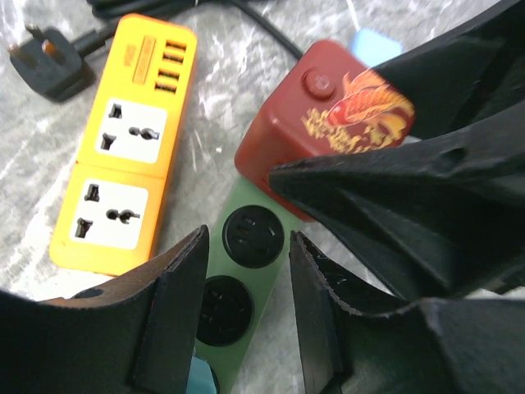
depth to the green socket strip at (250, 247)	7 inches.
